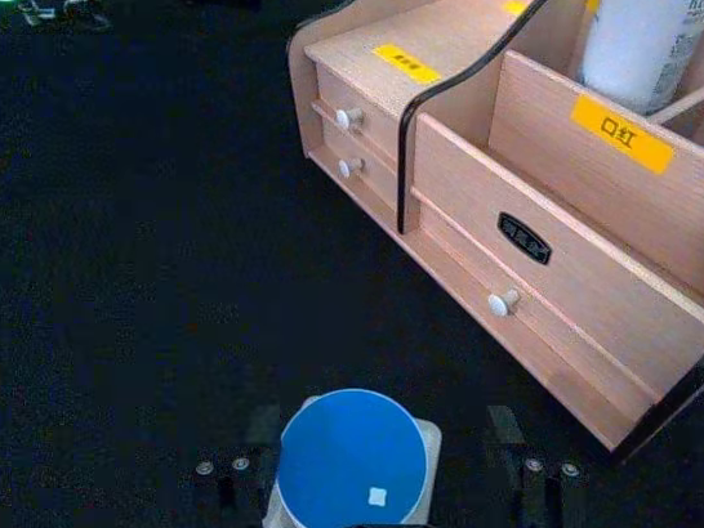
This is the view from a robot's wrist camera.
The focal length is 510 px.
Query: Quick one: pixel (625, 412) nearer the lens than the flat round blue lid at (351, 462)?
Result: No.
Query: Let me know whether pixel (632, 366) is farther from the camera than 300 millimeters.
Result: No.
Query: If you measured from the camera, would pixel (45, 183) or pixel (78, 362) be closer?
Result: pixel (78, 362)
